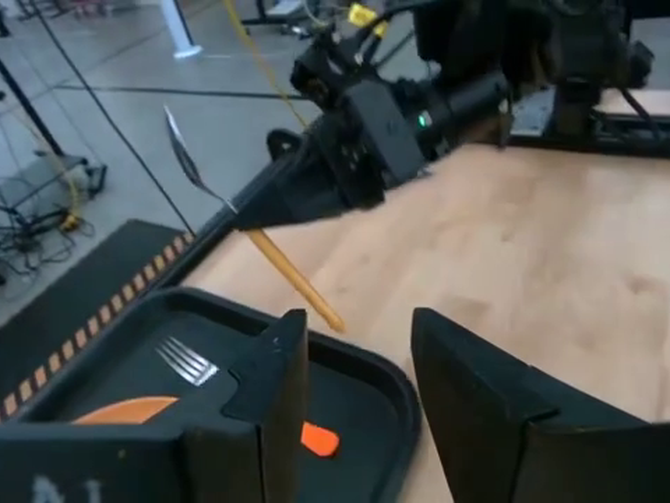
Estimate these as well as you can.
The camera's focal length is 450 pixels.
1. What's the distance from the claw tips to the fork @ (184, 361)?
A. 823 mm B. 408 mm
B. 408 mm
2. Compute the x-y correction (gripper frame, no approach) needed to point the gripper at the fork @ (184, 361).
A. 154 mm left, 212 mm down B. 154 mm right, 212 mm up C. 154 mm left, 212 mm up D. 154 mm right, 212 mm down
A. 154 mm left, 212 mm down
